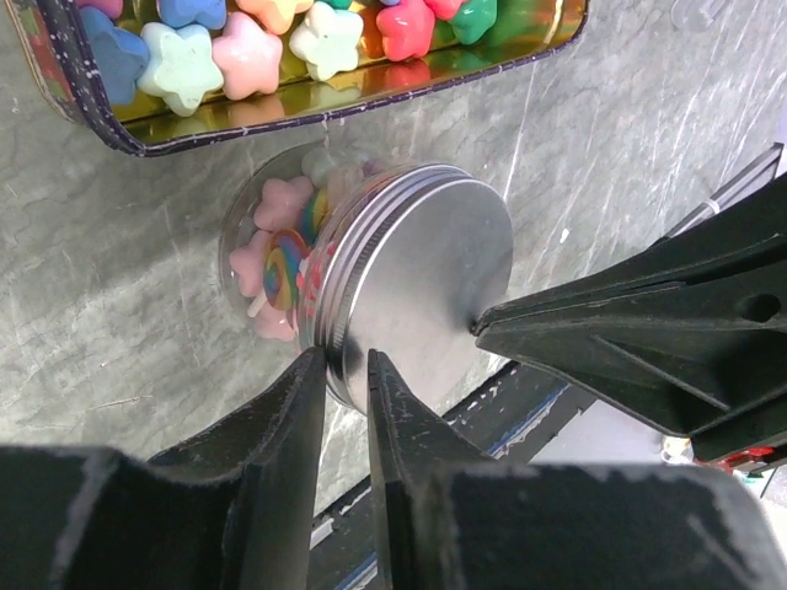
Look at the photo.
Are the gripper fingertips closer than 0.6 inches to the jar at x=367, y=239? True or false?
false
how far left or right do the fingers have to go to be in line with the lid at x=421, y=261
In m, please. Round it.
0.02 metres right
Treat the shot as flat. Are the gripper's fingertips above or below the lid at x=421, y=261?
below
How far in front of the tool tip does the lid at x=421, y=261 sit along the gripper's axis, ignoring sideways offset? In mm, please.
about 24 millimetres
